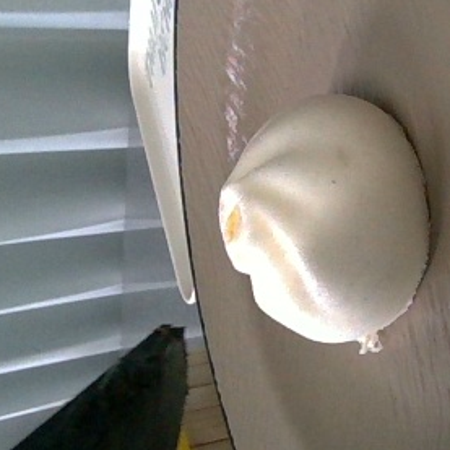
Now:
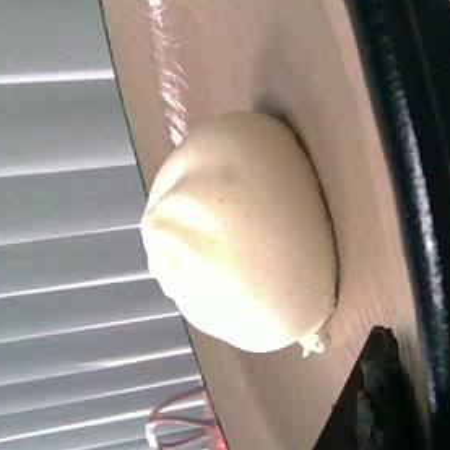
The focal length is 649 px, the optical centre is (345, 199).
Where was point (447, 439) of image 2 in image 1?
on the gripper
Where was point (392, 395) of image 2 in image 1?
on the gripper
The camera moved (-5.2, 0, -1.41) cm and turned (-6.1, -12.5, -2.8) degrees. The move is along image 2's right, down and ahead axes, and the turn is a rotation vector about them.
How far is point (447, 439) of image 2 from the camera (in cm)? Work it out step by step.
Match in image 1: it moves with the camera, so can't triangulate
Depth by eye ~ 6.5 cm
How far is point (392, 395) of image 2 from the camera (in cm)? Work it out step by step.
Match in image 1: it moves with the camera, so can't triangulate
Depth by eye ~ 8.1 cm
